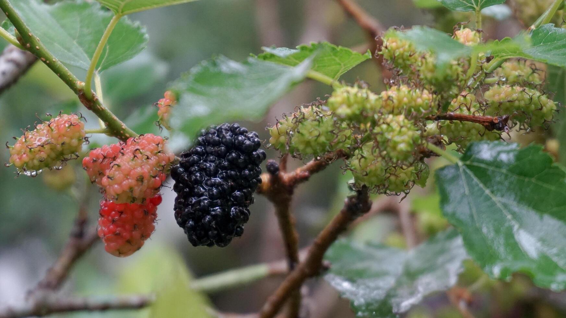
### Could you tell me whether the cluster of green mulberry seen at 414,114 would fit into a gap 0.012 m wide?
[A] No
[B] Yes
A

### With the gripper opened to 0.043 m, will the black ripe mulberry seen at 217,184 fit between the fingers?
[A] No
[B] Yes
B

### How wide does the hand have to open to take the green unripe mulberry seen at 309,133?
0.009 m

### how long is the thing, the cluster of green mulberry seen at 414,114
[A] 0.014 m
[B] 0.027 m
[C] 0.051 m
C

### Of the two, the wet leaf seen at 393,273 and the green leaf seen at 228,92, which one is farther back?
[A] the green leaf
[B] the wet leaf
B

